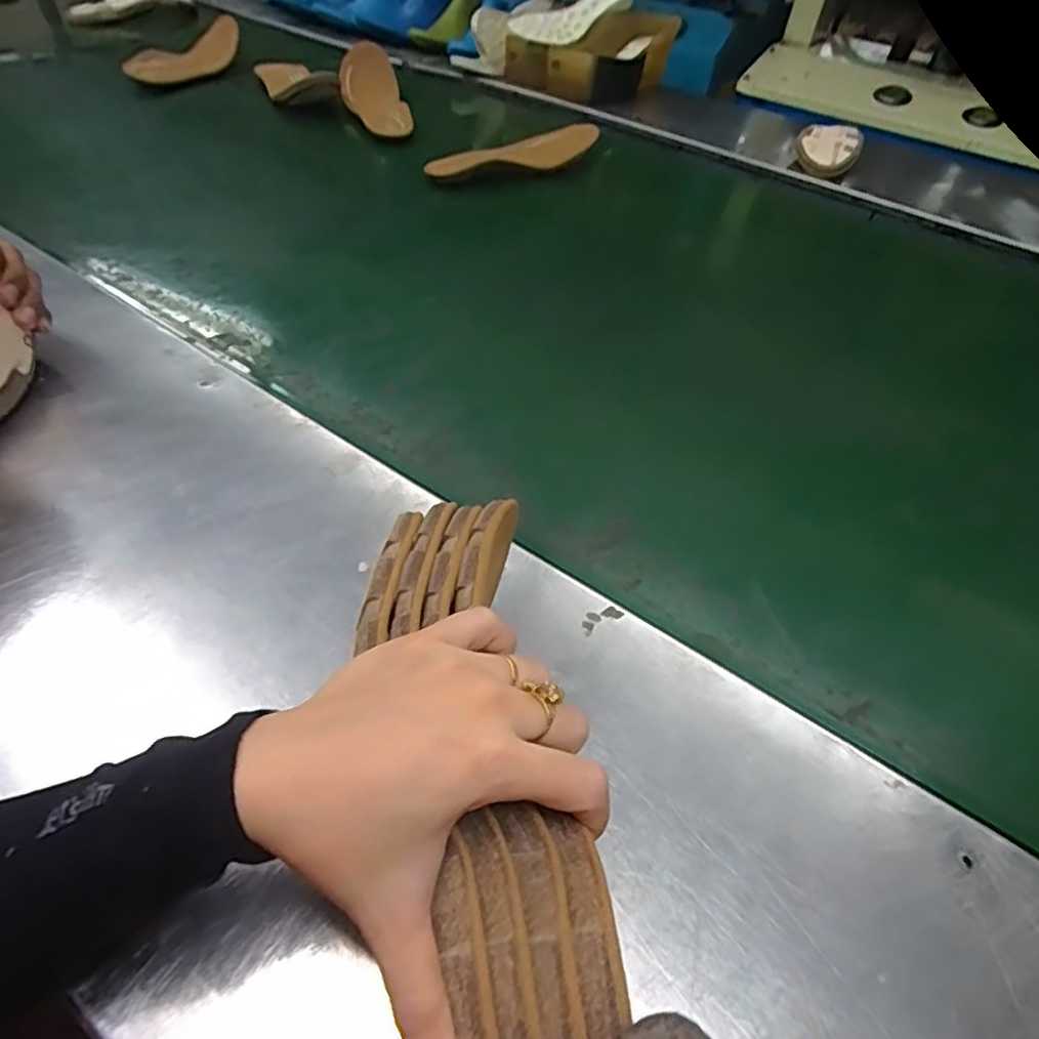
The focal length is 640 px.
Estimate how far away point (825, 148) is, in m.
0.91
